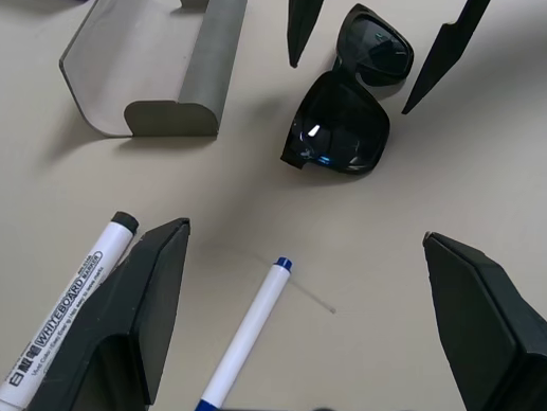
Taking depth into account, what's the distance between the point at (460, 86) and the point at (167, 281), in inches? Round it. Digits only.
10
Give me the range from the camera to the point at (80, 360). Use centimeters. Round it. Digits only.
7
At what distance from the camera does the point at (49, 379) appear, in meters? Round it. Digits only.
0.07
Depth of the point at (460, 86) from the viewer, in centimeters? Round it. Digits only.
28
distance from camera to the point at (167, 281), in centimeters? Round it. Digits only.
11
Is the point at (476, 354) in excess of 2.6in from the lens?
Yes.
